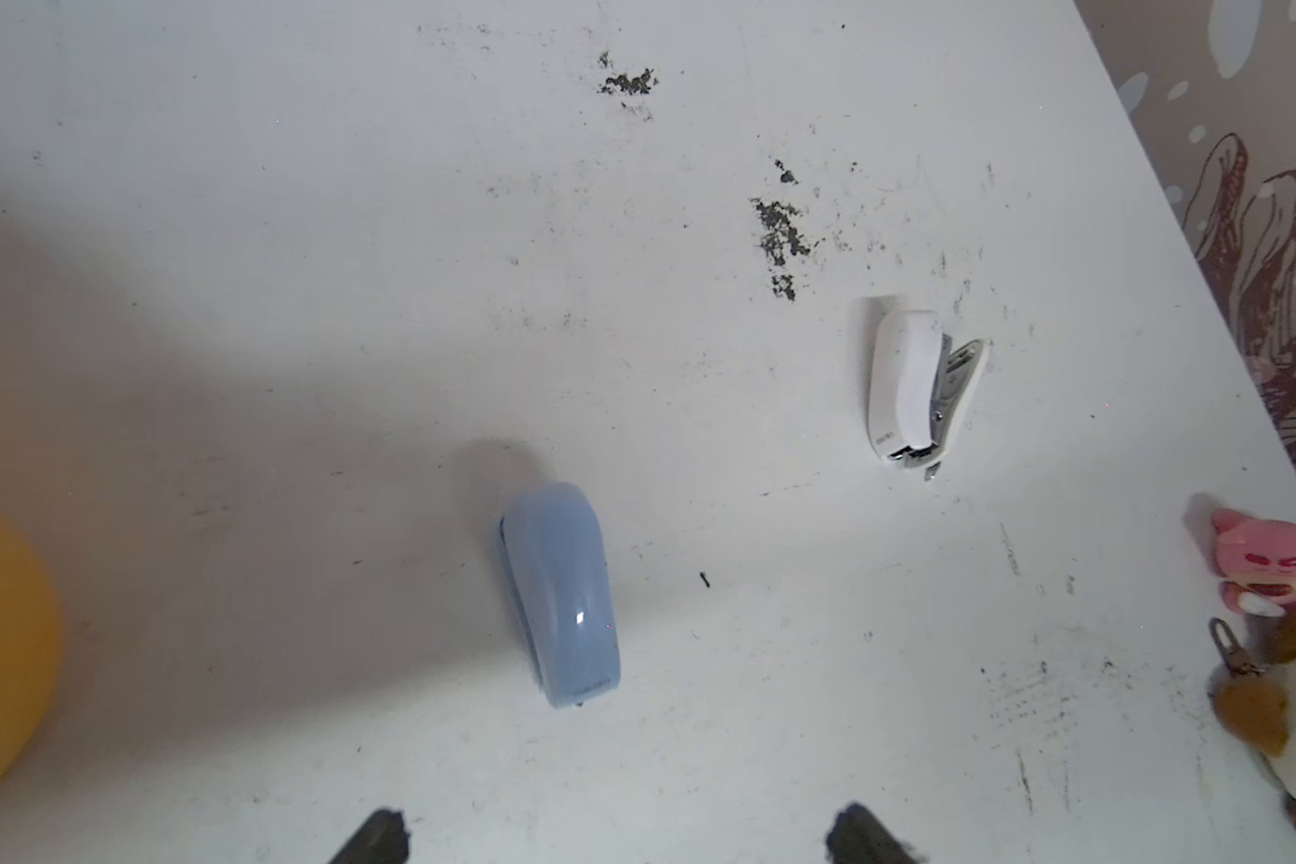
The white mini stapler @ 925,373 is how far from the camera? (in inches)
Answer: 9.8 inches
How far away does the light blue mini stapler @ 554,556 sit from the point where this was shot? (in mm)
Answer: 174 millimetres
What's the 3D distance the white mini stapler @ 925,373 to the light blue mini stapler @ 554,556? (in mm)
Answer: 169 millimetres
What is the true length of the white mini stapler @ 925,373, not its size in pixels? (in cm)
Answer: 5.7 centimetres
